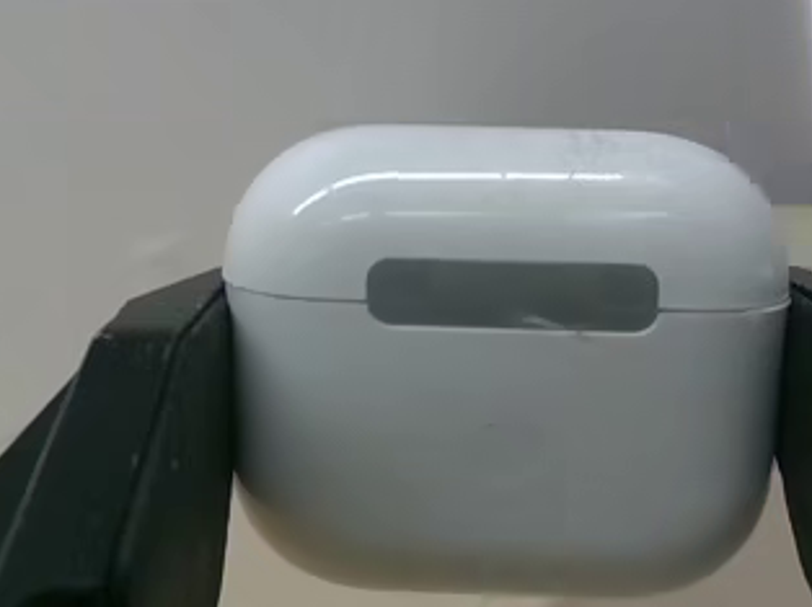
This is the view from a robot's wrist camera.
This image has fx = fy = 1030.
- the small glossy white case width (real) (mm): 46
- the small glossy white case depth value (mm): 86
